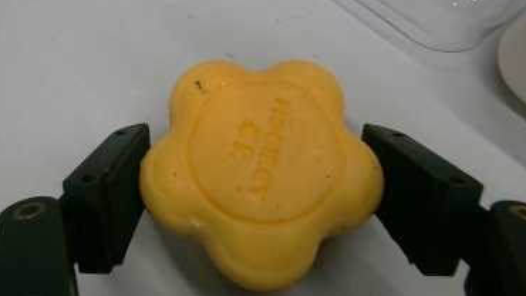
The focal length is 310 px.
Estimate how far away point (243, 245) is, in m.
0.07
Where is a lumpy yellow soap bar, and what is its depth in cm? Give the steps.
Pixel: (262, 175)
Opposite edges: (177, 81), (332, 236)
Span in the image = sqrt((332 - 177)^2 + (236 - 81)^2) = 219 px
Real span ≈ 5.8 cm
Depth = focal length * real span / span in the image = 310 * 5.8 / 219 = 8.2 cm
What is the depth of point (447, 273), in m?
0.07
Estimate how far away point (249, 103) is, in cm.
8.1
